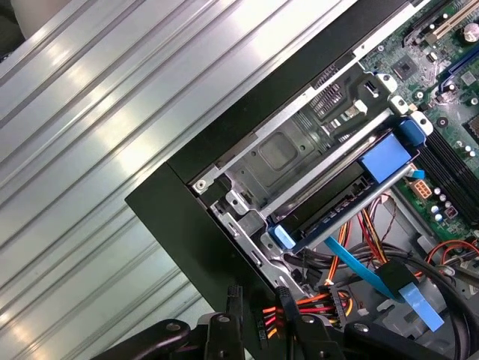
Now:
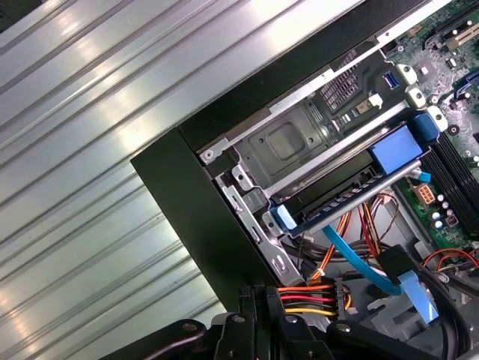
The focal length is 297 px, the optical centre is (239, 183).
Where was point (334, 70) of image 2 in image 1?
[315, 88]
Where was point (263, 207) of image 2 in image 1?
[261, 228]
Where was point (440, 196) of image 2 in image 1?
[437, 190]
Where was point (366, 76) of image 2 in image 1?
[348, 86]
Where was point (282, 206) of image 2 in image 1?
[279, 226]
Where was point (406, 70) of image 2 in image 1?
[386, 78]
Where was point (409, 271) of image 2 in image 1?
[409, 283]
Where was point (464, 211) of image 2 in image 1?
[462, 201]
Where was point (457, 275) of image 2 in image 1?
[462, 266]
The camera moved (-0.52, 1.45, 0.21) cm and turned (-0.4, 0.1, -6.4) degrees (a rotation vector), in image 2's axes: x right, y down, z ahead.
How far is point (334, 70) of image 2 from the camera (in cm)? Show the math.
Match in image 1: (315, 88)
Lens distortion: small
Without the rotation = (315, 88) rotated by (0.4, -0.1, 6.4) degrees = (325, 95)
Parallax in y = 95 - 70 = 25 px
Pixels from centre = 95 - 183 = -88 px
Depth = (focal length * move down - pixels from centre * move ahead) / parallax = (297 * 1.45 - (-88) * 0.21) / 25 = (430.65 - (-18.48)) / 25 = 449.13 / 25 = 18.0 cm
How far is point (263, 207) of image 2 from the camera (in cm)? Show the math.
Match in image 1: (261, 228)
Lens distortion: small
Without the rotation = (261, 228) rotated by (0.4, -0.1, 6.4) degrees = (255, 228)
Parallax in y = 228 - 207 = 21 px
Pixels from centre = 228 - 183 = 45 px
Depth = (focal length * move down - pixels from centre * move ahead) / parallax = (297 * 1.45 - 45 * 0.21) / 21 = (430.65 - 9.45) / 21 = 421.2 / 21 = 20.1 cm
